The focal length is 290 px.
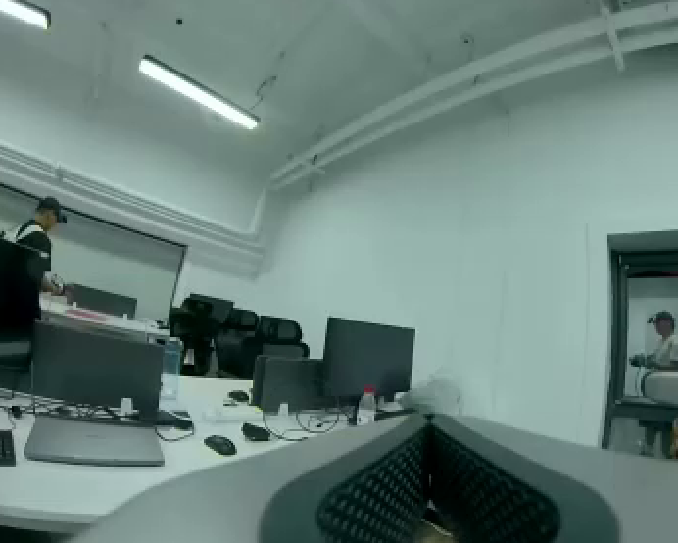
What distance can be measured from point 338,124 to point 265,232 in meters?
1.853

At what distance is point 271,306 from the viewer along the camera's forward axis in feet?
12.573

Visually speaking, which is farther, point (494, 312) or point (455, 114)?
point (455, 114)

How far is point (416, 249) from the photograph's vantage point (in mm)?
2127

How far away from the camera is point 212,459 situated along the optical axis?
787mm

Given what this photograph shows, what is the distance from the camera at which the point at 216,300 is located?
343.5cm

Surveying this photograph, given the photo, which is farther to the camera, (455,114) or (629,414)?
(455,114)

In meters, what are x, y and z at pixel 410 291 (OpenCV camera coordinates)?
(0.505, 0.143, 2.073)

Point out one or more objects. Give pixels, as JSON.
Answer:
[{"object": "desk", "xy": [57, 485]}]

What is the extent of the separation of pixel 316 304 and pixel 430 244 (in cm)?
141.2

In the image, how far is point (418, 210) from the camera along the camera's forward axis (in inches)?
87.51

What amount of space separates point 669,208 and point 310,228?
10.870 feet

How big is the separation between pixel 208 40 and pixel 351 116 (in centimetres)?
166.4

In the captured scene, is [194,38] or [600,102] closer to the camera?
[600,102]

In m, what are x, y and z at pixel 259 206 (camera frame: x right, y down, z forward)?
(-1.050, -0.831, 3.929)

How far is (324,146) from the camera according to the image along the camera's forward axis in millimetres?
2886

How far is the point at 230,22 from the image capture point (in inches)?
88.70

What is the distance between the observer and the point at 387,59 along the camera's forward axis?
229.1 cm
